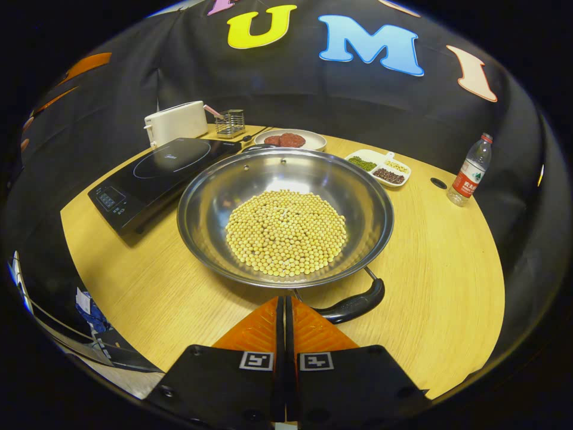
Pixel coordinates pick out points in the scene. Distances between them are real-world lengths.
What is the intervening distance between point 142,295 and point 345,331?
25.7 centimetres

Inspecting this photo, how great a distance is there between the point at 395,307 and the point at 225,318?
202 mm

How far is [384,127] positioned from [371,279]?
1.960ft

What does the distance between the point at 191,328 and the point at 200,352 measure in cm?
13.8

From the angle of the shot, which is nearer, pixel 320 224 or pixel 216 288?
pixel 216 288

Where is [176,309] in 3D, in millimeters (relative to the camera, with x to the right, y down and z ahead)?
(-130, 126, 174)

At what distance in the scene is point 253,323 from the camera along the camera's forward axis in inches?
4.04

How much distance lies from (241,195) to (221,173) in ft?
0.17

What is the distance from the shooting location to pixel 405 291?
0.20 meters

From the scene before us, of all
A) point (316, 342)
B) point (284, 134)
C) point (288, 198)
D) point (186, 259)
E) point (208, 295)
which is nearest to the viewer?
point (316, 342)

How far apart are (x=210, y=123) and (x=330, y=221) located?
815mm

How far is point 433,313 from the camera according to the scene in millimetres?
164

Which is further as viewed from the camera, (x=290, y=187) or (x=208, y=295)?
(x=290, y=187)

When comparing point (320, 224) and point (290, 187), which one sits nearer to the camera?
point (320, 224)

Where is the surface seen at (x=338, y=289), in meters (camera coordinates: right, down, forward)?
(0.063, 0.101, 0.208)

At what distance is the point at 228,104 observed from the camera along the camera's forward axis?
27.35 inches

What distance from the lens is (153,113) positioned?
2.250 ft

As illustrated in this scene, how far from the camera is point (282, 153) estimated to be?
1.036 ft

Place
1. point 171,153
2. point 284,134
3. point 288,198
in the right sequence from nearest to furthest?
point 288,198
point 171,153
point 284,134

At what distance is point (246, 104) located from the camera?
2.257 feet

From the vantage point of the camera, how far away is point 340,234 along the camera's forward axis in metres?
0.26

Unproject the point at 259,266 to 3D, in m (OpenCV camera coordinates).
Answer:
(-0.033, 0.070, 0.222)

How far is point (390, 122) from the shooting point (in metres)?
0.52
